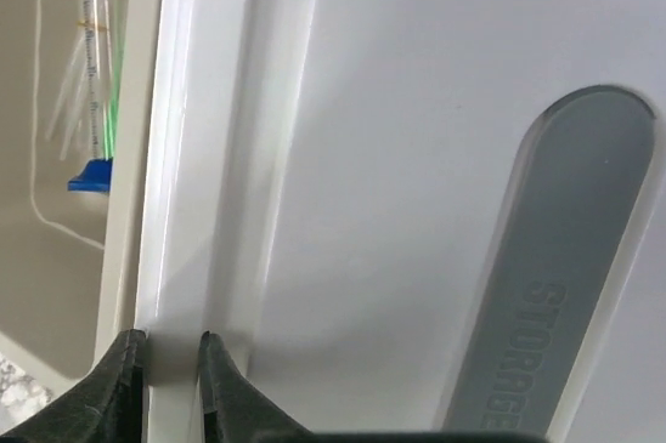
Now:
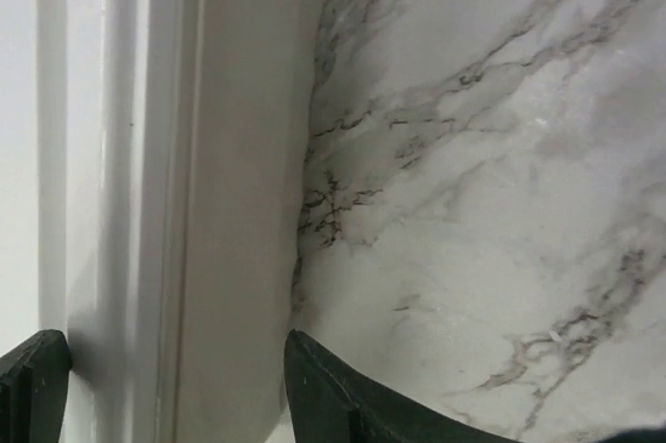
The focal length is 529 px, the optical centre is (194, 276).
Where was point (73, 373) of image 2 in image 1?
moved
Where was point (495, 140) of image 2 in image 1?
out of view
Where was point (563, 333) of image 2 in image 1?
hidden
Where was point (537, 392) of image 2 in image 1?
hidden
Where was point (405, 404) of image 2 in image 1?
on the gripper
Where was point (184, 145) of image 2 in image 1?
out of view
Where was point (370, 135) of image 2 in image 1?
out of view
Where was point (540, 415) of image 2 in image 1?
hidden
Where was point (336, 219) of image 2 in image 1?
hidden
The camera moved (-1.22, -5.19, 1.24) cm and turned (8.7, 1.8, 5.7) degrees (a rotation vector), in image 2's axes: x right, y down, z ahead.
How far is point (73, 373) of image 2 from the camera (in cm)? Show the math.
In image 1: it moved, so can't triangulate
Depth by eye: about 15.1 cm
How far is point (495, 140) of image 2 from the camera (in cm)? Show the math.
In image 1: out of view, so can't triangulate
Depth by eye: about 22.0 cm
